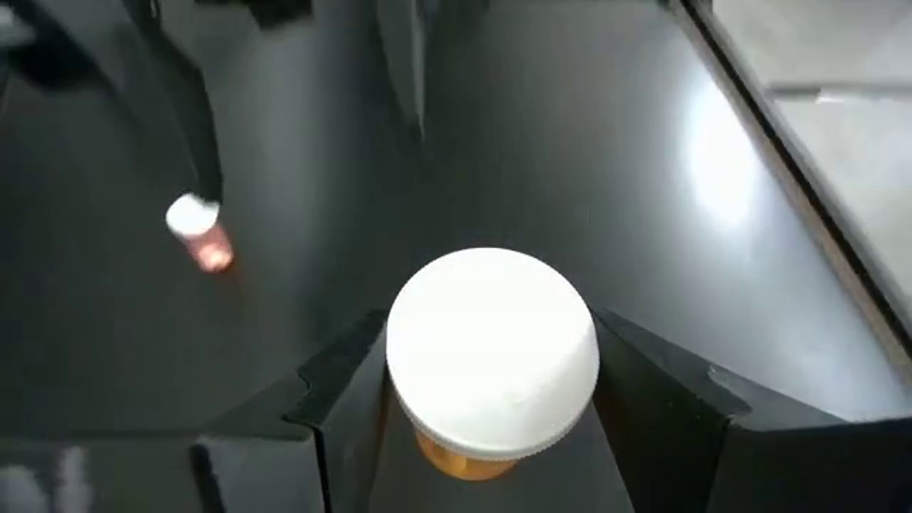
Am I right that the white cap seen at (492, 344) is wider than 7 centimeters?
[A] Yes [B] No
B
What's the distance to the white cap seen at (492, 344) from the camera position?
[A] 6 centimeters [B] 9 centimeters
B
